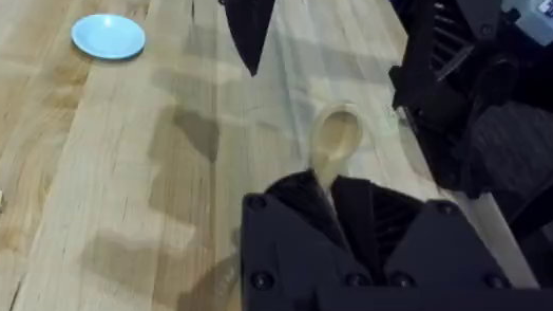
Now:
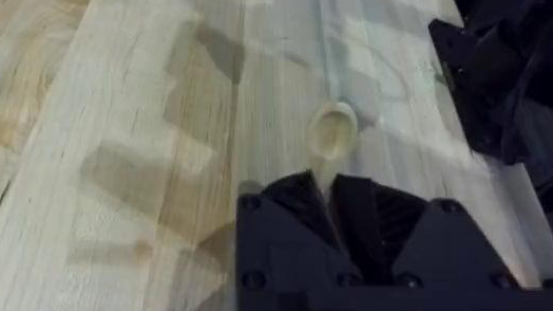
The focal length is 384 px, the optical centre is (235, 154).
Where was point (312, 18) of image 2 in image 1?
[279, 84]
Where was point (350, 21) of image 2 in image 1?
[315, 81]
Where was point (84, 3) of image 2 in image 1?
[74, 106]
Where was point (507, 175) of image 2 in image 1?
[474, 207]
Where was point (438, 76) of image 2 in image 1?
[402, 120]
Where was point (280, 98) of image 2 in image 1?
[254, 166]
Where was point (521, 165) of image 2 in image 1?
[489, 194]
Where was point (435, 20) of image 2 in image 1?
[394, 67]
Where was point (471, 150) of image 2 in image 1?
[439, 188]
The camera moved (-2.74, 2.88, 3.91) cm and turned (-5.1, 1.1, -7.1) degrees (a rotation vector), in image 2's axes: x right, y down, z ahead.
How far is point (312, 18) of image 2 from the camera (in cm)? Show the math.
In image 1: (279, 84)
Lens distortion: small
Without the rotation = (279, 84) rotated by (5.1, -1.1, 7.1) degrees = (283, 54)
Shift in y = 54 - 18 = 36 px
Pixels from centre = 54 - 154 = -100 px
Depth = (focal length · move down - pixels from centre · move ahead) / shift = (384 · 2.88 - (-100) · 3.91) / 36 = (1105.92 - (-391)) / 36 = 1496.92 / 36 = 41.6 cm
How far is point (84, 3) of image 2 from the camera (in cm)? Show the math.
In image 1: (74, 106)
Lens distortion: small
Without the rotation = (74, 106) rotated by (5.1, -1.1, 7.1) degrees = (72, 50)
Shift in y = 50 - 3 = 47 px
Pixels from centre = 50 - 154 = -104 px
Depth = (focal length · move down - pixels from centre · move ahead) / shift = (384 · 2.88 - (-104) · 3.91) / 47 = (1105.92 - (-406.64)) / 47 = 1512.56 / 47 = 32.2 cm
